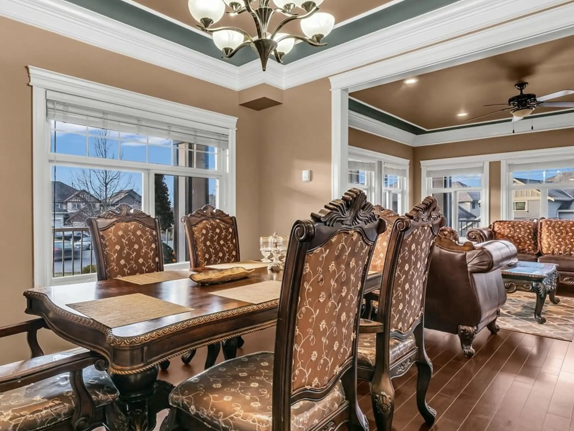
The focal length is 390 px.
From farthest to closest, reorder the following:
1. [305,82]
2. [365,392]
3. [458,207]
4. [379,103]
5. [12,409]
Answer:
[458,207] → [379,103] → [305,82] → [365,392] → [12,409]

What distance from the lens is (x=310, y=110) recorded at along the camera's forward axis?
14.0ft

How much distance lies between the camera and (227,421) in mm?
1265

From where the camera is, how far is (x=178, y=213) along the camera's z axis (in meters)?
3.87

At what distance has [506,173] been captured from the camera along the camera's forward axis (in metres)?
7.51

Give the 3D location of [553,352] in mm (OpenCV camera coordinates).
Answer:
(2179, 1132, 3402)

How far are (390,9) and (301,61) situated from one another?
1.11 metres

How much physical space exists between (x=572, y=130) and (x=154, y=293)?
7.57 m

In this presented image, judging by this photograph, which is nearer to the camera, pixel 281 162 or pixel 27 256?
pixel 27 256

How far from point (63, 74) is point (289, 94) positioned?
234 cm

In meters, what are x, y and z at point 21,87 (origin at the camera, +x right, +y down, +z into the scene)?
(-1.93, -0.93, 2.67)

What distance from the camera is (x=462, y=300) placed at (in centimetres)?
338

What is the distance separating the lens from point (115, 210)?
2.56 meters

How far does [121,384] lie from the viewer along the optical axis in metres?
1.31

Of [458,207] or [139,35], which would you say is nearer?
[139,35]

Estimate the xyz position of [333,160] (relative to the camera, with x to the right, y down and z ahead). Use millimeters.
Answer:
(453, -562, 4045)

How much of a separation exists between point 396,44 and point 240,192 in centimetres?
214

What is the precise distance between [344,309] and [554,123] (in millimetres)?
7198

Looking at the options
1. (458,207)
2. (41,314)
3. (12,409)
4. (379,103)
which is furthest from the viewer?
(458,207)

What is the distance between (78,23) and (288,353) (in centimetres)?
311

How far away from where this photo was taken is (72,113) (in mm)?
2962

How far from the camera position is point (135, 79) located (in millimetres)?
3402

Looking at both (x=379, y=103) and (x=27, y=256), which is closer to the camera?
(x=27, y=256)
